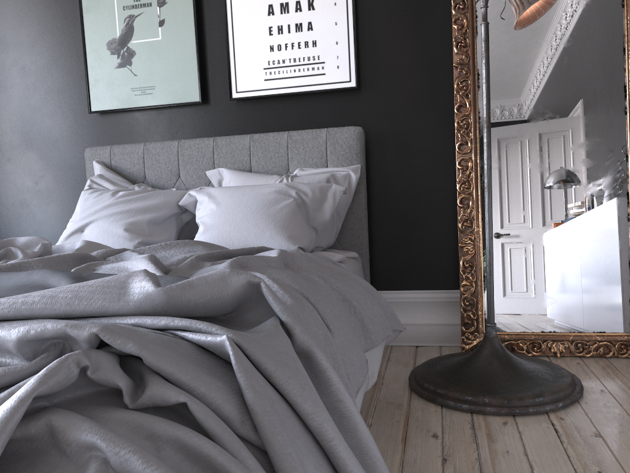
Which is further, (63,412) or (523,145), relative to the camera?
(523,145)

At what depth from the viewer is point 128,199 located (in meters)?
2.89

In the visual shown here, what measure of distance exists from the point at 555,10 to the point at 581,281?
143 centimetres

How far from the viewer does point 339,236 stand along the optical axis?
3.14 metres

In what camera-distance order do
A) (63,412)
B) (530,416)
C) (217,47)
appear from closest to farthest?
(63,412) → (530,416) → (217,47)

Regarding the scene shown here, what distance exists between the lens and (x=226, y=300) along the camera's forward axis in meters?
1.10

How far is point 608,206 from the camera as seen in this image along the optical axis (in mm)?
2838

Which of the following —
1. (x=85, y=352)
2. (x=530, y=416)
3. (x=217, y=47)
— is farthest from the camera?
(x=217, y=47)

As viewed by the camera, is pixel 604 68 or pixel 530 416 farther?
pixel 604 68

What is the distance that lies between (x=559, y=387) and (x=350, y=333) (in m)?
1.09

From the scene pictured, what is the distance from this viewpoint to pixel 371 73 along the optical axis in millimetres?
3173

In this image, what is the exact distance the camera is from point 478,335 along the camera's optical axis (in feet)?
9.72

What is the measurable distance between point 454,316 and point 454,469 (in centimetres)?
148

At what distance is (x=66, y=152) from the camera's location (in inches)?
144

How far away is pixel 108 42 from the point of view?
11.3 ft

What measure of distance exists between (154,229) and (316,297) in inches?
54.4

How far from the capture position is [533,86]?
9.55 feet

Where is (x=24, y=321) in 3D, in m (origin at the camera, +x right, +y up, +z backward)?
(-0.55, -0.14, -1.03)

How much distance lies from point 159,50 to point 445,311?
236 cm

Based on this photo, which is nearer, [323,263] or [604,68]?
[323,263]

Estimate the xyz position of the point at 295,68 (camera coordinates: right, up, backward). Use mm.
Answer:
(-114, 1056, -3216)

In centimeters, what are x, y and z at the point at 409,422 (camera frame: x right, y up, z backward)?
(38, -70, -217)

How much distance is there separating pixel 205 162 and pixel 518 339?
2.04 metres
